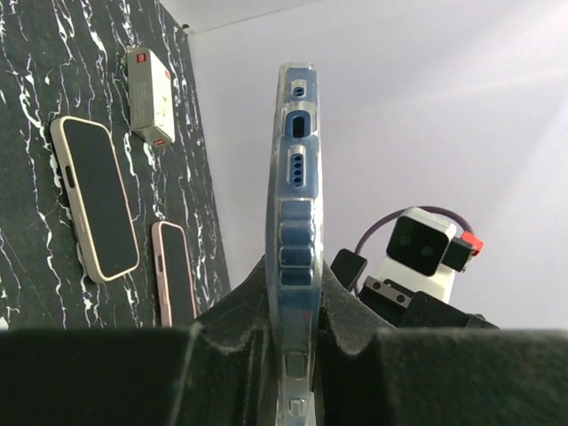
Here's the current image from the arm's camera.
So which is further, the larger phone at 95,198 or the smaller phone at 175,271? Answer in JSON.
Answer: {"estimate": "smaller phone"}
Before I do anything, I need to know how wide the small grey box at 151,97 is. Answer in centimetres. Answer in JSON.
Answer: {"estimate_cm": 5.9}
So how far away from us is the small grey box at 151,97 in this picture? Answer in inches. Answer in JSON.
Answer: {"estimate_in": 18.5}
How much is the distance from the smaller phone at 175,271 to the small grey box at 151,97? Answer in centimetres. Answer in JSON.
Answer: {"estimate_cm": 21.8}
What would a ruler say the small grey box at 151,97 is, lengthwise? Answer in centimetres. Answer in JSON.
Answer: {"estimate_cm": 12.3}
